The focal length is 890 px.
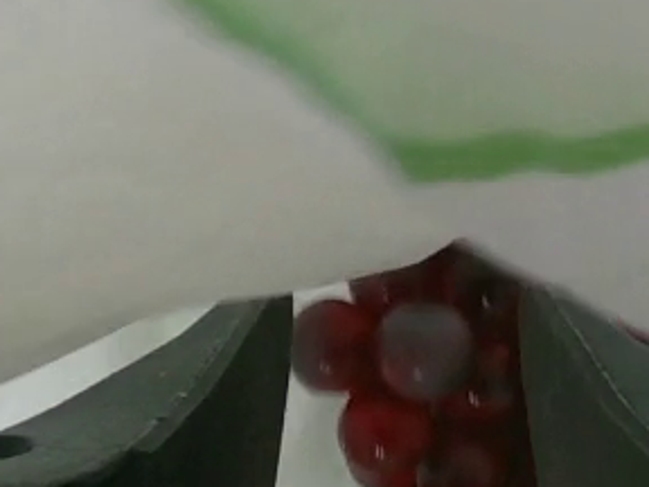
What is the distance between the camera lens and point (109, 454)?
77 mm

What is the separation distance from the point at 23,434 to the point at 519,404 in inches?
4.91

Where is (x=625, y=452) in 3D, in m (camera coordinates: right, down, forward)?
(0.026, 0.018, 0.077)

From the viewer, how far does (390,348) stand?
6.86 inches

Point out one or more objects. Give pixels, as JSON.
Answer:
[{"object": "plastic bag", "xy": [21, 48]}]

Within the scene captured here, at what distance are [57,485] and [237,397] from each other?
1.66 inches

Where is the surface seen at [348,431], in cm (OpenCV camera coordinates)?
(0.5, 3.8, 18.6)

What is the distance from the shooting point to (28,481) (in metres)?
0.068

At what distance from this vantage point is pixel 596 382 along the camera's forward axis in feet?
0.307

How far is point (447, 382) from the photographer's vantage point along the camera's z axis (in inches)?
6.86

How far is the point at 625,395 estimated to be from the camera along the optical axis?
9.0 centimetres

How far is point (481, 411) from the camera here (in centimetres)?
18.5

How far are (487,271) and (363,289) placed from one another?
26mm

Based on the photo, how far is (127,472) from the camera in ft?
0.236
